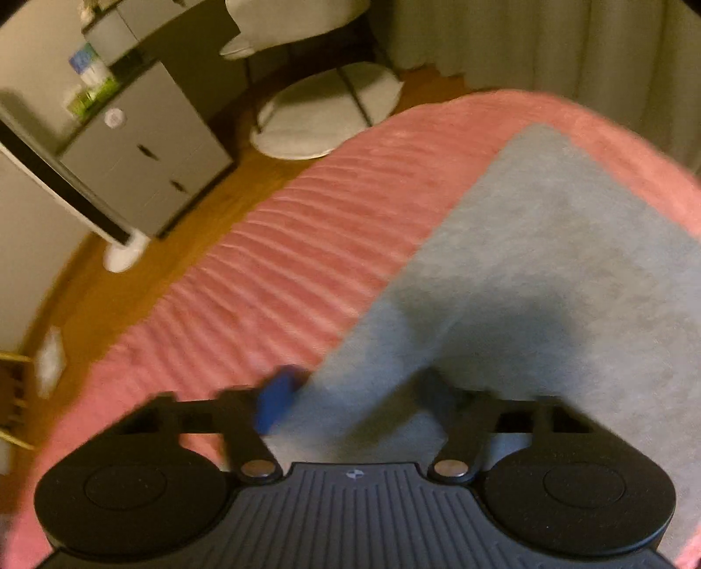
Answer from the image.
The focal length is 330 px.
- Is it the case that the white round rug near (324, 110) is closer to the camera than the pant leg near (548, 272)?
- no
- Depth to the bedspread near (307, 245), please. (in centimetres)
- 16.3 cm
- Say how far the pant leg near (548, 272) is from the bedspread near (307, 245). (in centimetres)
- 11.7 cm
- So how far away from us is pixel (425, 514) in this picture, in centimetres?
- 4.7 cm
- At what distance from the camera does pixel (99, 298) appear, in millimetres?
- 1025 mm
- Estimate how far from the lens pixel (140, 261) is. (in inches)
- 40.1 in
